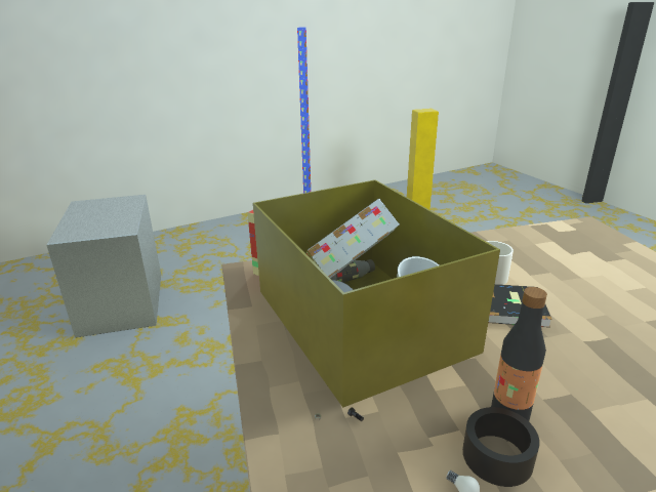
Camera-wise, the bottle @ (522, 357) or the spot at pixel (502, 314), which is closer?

The bottle @ (522, 357)

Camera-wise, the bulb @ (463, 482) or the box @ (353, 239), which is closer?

The bulb

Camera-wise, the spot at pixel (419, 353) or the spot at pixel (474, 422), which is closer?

The spot at pixel (474, 422)

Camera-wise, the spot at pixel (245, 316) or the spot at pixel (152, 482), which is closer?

The spot at pixel (245, 316)

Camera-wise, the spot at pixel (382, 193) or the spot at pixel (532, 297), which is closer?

The spot at pixel (532, 297)

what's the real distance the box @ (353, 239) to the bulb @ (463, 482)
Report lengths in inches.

Around 17.7 inches

